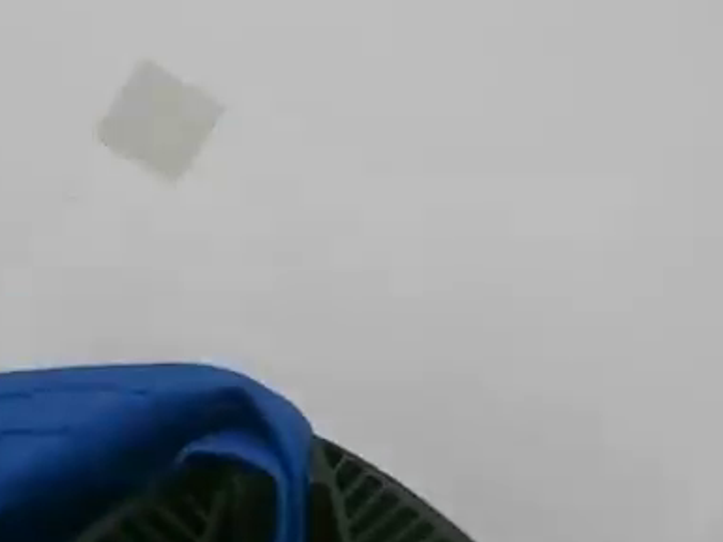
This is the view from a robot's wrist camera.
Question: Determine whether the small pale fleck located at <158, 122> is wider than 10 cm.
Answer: No

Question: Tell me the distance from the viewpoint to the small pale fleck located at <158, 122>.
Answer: 54.1 cm.

